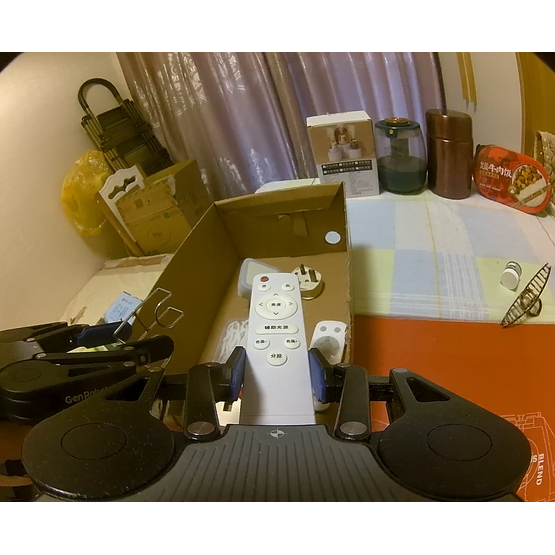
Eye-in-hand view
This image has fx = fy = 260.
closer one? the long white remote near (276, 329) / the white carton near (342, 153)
the long white remote
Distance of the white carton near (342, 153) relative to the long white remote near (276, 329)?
around 460 millimetres
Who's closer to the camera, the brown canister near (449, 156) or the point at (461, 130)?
the point at (461, 130)
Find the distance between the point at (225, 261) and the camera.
around 435 millimetres
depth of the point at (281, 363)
around 131 millimetres
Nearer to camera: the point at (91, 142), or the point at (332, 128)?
the point at (332, 128)
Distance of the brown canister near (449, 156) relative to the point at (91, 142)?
around 1830 millimetres
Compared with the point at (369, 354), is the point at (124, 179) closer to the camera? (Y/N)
N
